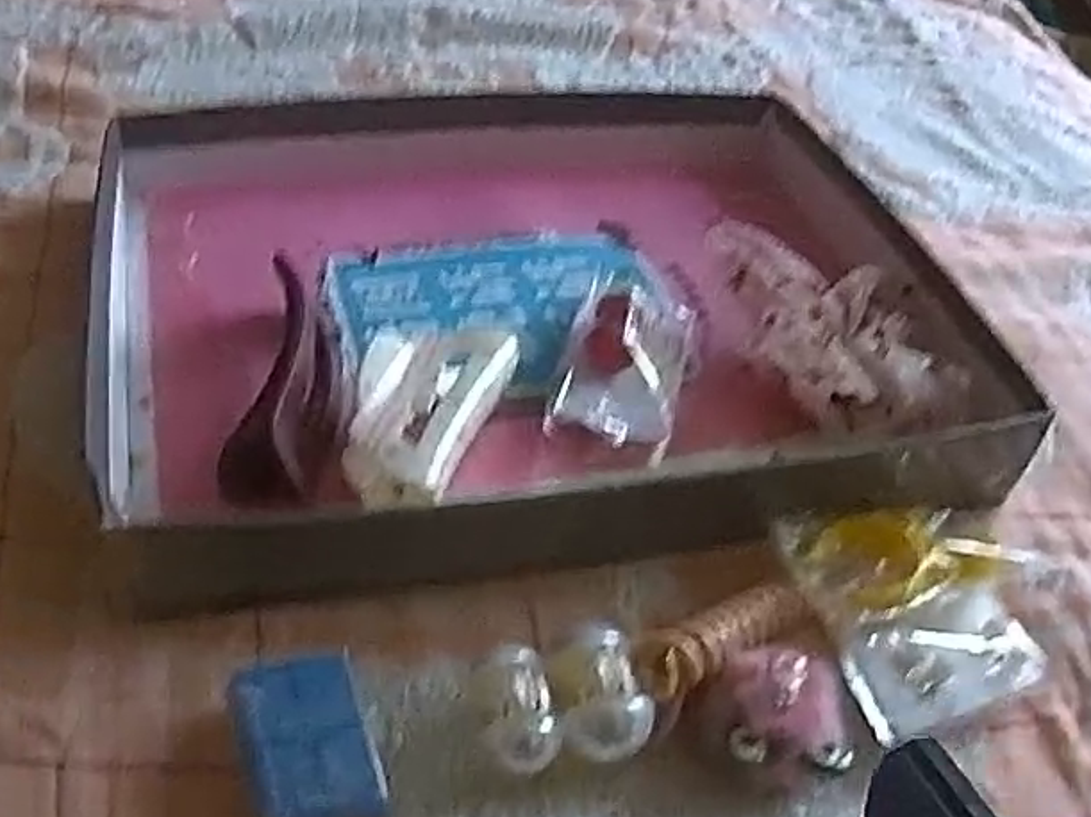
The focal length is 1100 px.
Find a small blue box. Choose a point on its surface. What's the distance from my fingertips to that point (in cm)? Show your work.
Where the fingertips would meet: pixel (410, 744), depth: about 13.1 cm
Small blue box: pixel (309, 750), depth: about 24.9 cm
Ahead = object depth - fingertip depth = 24.9 - 13.1 = 11.8 cm
Right of the fingertips: about -2.3 cm
Down from the fingertips: about 3.3 cm
Total distance = sqrt(ahead^2 + right^2 + down^2) = sqrt(11.8^2 + (-2.3)^2 + 3.3^2) = 12.5 cm
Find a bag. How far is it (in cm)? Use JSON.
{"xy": [890, 553], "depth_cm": 29.8}
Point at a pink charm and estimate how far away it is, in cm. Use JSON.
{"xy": [774, 714], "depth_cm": 26.4}
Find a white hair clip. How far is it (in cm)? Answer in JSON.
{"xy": [416, 402], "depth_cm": 32.1}
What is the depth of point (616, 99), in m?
0.46
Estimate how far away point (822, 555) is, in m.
0.30
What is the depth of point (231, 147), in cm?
43.9
